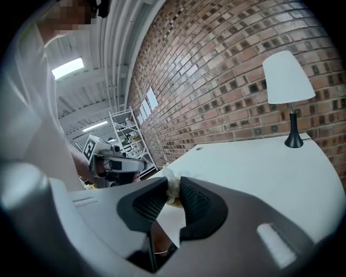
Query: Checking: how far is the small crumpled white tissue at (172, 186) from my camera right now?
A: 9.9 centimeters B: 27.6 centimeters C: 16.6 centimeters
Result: A
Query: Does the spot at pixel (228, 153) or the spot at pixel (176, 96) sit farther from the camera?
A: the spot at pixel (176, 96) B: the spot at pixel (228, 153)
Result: A
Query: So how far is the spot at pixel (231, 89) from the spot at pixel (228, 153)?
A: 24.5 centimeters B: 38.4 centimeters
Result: B
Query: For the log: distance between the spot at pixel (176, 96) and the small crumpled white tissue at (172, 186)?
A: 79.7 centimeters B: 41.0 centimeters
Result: A
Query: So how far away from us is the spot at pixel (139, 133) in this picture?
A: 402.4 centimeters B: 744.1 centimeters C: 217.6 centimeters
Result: C
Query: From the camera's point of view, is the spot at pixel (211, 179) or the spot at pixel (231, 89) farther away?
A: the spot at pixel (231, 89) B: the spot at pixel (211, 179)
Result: A
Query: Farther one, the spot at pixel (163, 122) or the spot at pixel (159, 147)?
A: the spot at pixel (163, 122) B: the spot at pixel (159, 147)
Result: B
